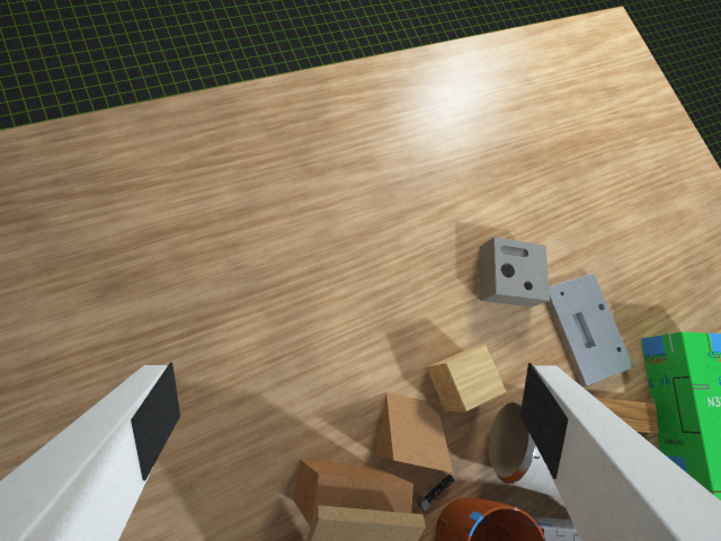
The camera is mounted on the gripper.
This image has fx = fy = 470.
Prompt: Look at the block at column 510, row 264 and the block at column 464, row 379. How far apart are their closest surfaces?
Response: 6 cm

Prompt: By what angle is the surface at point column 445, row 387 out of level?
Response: 90°

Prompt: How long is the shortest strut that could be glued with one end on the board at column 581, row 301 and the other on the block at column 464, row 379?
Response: 11 cm

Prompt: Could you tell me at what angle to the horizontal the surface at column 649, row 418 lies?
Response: 0°

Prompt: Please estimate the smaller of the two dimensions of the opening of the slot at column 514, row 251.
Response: 1 cm

